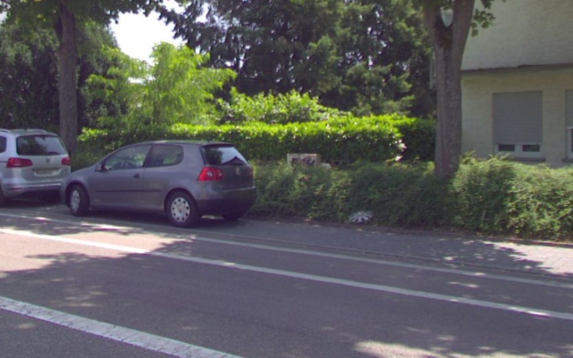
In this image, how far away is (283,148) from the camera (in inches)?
716

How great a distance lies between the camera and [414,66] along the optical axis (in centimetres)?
4232

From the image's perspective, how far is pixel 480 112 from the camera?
43841 millimetres

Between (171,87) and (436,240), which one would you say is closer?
(436,240)

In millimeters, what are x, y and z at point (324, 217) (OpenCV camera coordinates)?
(620, 654, 12796)

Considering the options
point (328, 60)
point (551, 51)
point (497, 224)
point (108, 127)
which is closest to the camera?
point (497, 224)

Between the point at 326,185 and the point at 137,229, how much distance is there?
376 centimetres

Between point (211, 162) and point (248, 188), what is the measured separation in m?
0.97

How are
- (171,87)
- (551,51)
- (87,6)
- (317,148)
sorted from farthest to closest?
(171,87), (551,51), (317,148), (87,6)

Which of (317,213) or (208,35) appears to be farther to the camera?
(208,35)

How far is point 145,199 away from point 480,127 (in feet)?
113

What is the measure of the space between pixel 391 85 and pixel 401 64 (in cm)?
175

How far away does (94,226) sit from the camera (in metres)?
11.6

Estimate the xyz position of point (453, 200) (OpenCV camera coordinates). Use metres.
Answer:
(2.59, 0.31, 11.90)

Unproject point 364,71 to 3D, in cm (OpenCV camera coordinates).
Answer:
(384, -536, 3648)

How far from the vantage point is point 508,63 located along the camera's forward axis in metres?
19.8

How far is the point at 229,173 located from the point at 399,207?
2.86m

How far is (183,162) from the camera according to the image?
1191 cm

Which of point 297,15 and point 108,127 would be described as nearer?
point 108,127

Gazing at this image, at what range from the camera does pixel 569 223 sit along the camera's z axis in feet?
36.6

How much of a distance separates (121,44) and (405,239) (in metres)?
16.5

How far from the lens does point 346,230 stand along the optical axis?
12.0 meters

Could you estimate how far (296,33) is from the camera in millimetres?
36844
